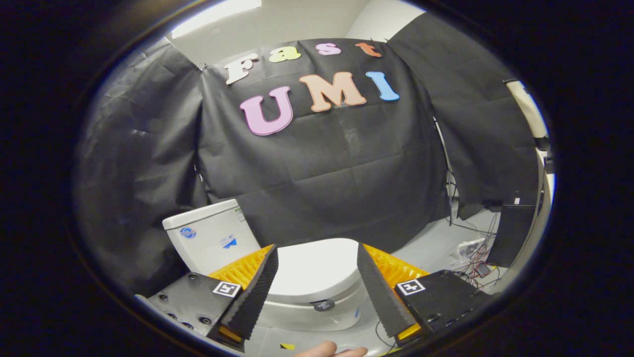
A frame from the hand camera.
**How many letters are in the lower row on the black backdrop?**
There are three letters in the lower row.

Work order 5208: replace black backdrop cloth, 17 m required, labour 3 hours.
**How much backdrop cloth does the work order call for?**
The work order calls for 17 m of backdrop cloth.

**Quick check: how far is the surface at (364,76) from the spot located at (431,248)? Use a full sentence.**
The surface at (364,76) and the spot located at (431,248) sit about 129.9 cm from each other.

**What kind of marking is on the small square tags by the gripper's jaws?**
The tags have a black and white blocky pattern, like a printed marker code.

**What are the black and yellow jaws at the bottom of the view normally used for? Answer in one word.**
Gripping

